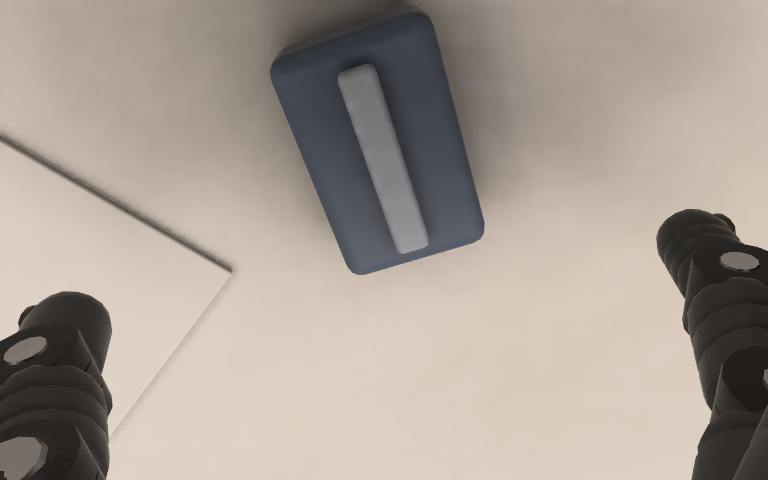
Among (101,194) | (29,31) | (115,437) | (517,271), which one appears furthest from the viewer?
(115,437)

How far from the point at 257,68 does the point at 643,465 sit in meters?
0.238

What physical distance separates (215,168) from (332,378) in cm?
9.6

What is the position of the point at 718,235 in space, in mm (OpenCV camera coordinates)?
(71, -1, 118)

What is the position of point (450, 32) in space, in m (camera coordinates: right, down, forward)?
(0.019, -0.060, 0.163)

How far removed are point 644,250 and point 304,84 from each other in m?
0.135

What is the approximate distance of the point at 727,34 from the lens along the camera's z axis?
0.167 metres

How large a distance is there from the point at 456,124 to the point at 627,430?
0.171 metres

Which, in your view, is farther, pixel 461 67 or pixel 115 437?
pixel 115 437

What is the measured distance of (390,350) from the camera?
21.8 cm

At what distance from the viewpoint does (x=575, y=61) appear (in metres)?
0.168

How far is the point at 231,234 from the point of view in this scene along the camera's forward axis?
191 millimetres

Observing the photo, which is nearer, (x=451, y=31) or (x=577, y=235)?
(x=451, y=31)

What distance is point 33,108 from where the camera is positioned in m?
0.168

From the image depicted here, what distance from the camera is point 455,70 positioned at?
16.8 centimetres

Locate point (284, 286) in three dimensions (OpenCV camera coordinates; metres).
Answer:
(-0.036, 0.017, 0.202)

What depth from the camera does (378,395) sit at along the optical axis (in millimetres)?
229

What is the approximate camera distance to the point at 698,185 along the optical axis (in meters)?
0.190

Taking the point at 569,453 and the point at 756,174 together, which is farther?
the point at 569,453

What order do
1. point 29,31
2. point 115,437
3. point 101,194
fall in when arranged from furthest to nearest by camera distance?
1. point 115,437
2. point 101,194
3. point 29,31

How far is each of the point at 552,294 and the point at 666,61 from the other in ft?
0.286

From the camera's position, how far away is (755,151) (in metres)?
0.185

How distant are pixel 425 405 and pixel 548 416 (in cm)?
5.4
